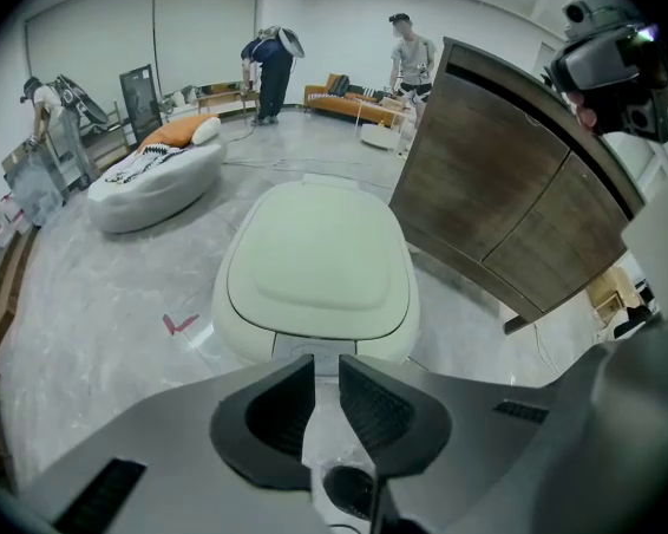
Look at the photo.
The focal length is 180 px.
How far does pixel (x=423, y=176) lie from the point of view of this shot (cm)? Somewhere near 47.2 centimeters.
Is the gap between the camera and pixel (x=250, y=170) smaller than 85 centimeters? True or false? false
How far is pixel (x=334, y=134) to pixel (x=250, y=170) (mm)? Somewhere around 1422 millimeters.
